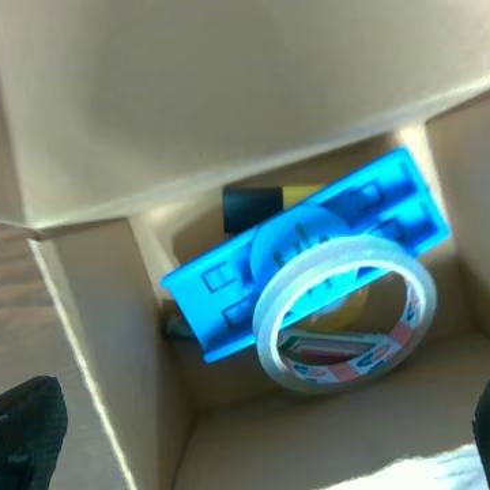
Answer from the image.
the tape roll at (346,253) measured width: 9 centimeters
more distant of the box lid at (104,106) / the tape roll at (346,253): the tape roll
